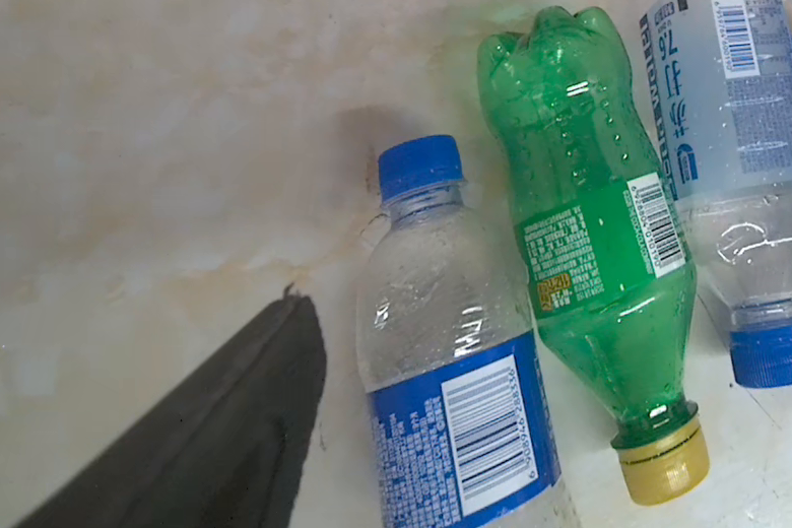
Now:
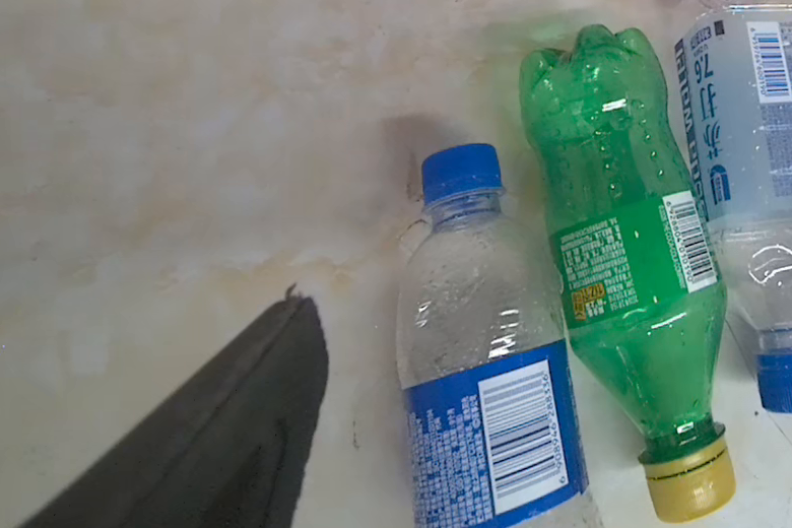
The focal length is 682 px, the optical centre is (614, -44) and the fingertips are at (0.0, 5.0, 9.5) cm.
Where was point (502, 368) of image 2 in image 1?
[465, 367]
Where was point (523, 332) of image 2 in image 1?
[487, 329]
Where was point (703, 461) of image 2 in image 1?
[676, 443]
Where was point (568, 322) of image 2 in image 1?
[535, 312]
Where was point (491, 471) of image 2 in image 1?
[458, 473]
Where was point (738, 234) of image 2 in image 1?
[707, 212]
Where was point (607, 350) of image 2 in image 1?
[576, 339]
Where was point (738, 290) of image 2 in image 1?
[708, 268]
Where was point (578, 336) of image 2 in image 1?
[545, 326]
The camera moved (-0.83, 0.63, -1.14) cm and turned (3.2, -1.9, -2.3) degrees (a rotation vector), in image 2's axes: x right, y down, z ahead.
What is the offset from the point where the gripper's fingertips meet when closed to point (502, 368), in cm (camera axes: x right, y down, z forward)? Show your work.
Match in image 1: (465, 367)
Lens distortion: small
Without the rotation = (465, 367) rotated by (-3.2, 1.9, 2.3) degrees = (466, 411)
Shift in y = 411 - 368 = 43 px
Pixels from centre = 411 - (-44) = 455 px
Depth = (focal length * move down - pixels from centre * move ahead) / shift = (682 * 0.63 - 455 * (-1.14)) / 43 = (429.66 - (-518.7)) / 43 = 948.36 / 43 = 22.1 cm
Right of the camera ~ -3.7 cm
Down from the camera ~ 12.5 cm
From the fingertips = (right, down, depth) - fingertips = (-3.7, 12.5, 22.1) - (0.0, 5.0, 9.5) = (-3.7, 7.5, 12.6) cm
Would the fingertips close on that exact spot? no
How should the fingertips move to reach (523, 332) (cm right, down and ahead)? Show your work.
Match in image 1: (487, 329)
Lens distortion: small
Without the rotation = (487, 329) rotated by (-3.2, 1.9, 2.3) degrees = (491, 372)
Shift in y = 372 - 332 = 40 px
Pixels from centre = 372 - (-44) = 416 px
Depth = (focal length * move down - pixels from centre * move ahead) / shift = (682 * 0.63 - 416 * (-1.14)) / 40 = (429.66 - (-474.24)) / 40 = 903.9 / 40 = 22.6 cm
Right of the camera ~ -3.0 cm
Down from the camera ~ 11.7 cm
From the fingertips = (right, down, depth) - fingertips = (-3.0, 11.7, 22.6) - (0.0, 5.0, 9.5) = (-3.0, 6.7, 13.1) cm
Would the fingertips close on that exact spot? no
